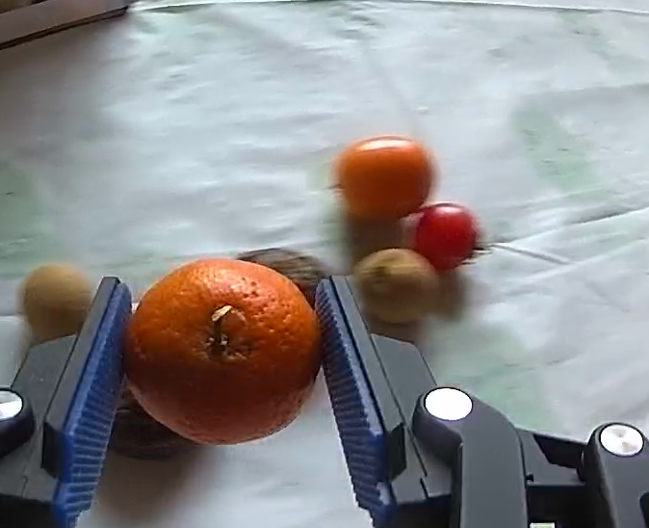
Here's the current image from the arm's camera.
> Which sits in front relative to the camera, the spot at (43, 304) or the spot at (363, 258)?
Comparing the spot at (43, 304) and the spot at (363, 258), the smaller distance from the camera belongs to the spot at (43, 304).
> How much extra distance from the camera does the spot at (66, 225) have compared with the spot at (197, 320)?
Measured from the camera, the spot at (66, 225) sits behind the spot at (197, 320) by 0.112 metres.
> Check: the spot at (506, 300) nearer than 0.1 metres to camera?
No.
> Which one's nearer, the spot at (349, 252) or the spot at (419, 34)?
Out of the spot at (349, 252) and the spot at (419, 34), closest to the camera is the spot at (349, 252).
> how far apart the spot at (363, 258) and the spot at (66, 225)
The Euclidean distance from the spot at (363, 258) to the spot at (66, 225) measures 0.116 metres.
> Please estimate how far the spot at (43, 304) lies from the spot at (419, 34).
Between the spot at (43, 304) and the spot at (419, 34), the distance is 0.267 metres.
